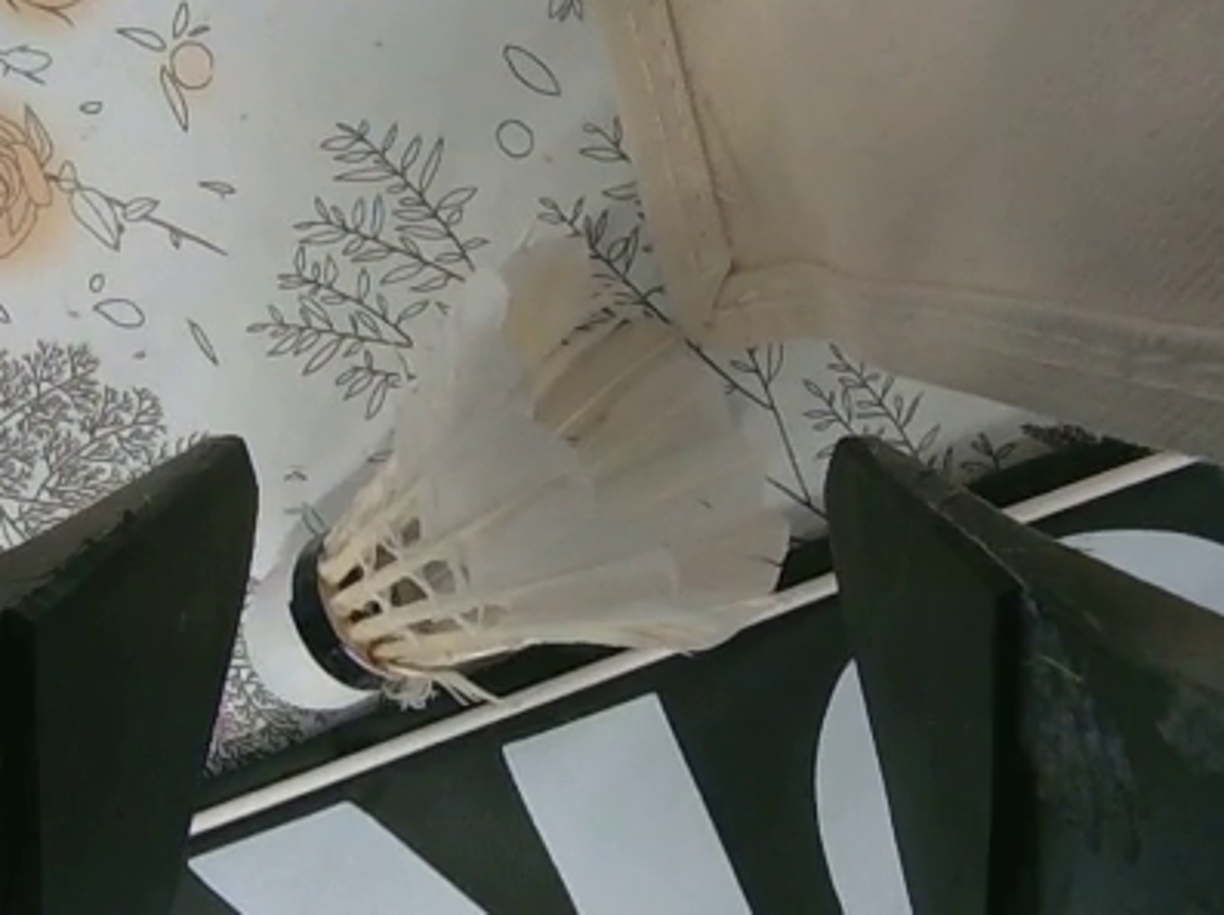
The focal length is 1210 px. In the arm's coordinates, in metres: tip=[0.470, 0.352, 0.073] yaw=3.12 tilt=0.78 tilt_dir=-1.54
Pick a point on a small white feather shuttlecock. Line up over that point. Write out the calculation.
Small white feather shuttlecock: pixel (550, 485)
Where the gripper would land: (531, 467)
Offset right in the picture ≈ 0.002 m
Offset up in the picture ≈ -0.002 m
Picture right, in the arm's axes = (cos(yaw), sin(yaw)) = (cos(3.12), sin(3.12)) = (-1.000, 0.022)
Picture up, in the arm's axes = (-sin(yaw), cos(yaw)) = (-0.022, -1.000)
Move = offset right × picture right + offset up × picture up = 0.002 × (-1.000, 0.022) + (-0.002) × (-0.022, -1.000) = (-0.002, 0.002) m
New position = tip + move = (0.470, 0.352) + (-0.002, 0.002) = (0.468, 0.354) m
Distance to move = √((-0.002)² + 0.002²) = 0.003 m
Lined up before moving (within 0.02 m)? 0.003 < 0.02, so yes
